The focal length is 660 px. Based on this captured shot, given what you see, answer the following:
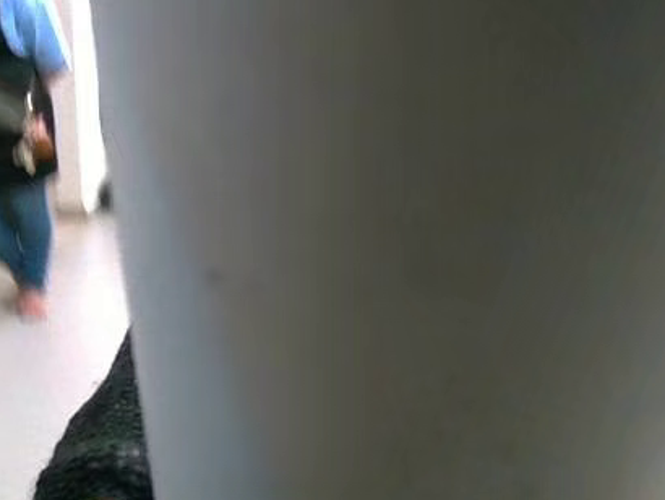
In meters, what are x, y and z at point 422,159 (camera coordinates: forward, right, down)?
(0.045, 0.006, -0.006)

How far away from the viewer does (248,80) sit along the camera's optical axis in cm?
4.5

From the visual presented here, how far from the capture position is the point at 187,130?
4.9 centimetres

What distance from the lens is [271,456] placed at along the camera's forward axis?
0.186 feet

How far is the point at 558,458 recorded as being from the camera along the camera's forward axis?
55mm

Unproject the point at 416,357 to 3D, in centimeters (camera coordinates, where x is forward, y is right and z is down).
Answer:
(5.1, 0.6, 0.8)

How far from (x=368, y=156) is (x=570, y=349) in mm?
21

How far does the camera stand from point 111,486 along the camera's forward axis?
0.07m

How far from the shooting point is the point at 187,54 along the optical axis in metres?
0.05

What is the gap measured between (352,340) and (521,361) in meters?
0.01

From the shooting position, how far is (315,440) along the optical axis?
5.5 cm

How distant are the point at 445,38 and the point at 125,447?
0.05 m

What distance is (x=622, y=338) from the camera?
2.03 inches

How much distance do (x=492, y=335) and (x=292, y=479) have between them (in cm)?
2.2

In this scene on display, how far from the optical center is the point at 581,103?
4.4 centimetres

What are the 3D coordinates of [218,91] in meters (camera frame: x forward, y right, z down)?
(0.047, -0.008, -0.011)

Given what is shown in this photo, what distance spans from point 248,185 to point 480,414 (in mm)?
25
